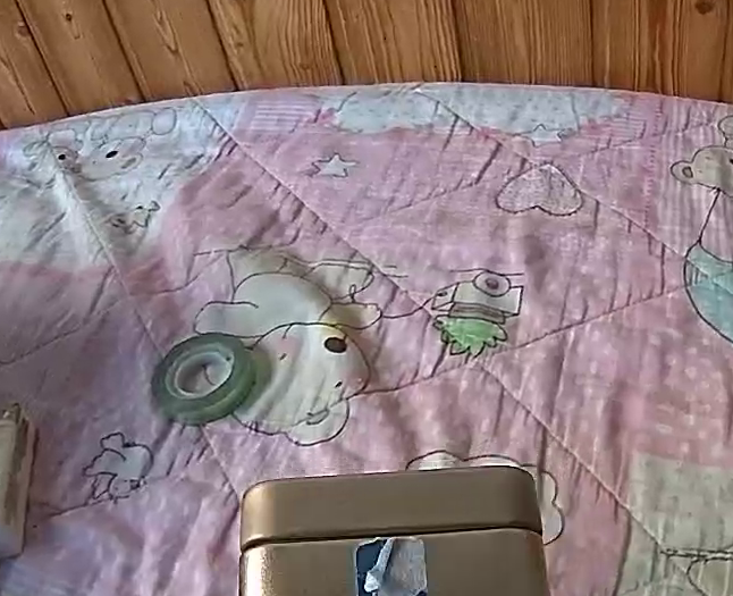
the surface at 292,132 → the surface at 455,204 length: 5.9 in
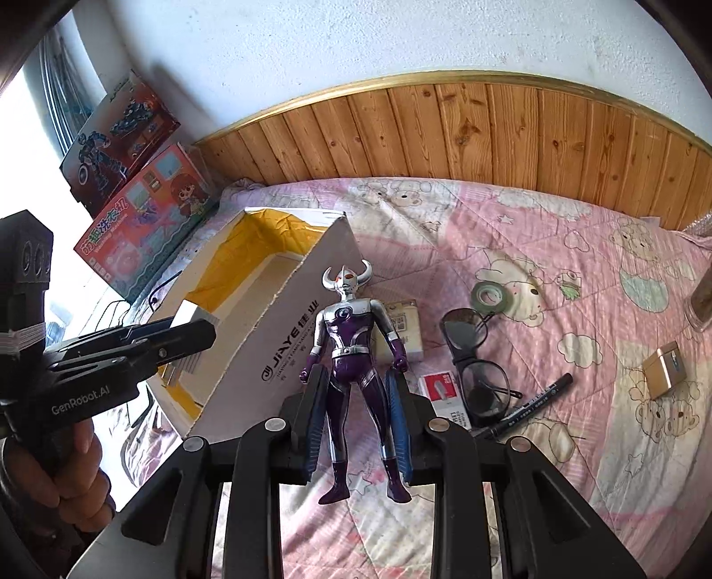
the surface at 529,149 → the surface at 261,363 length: 21.1 in
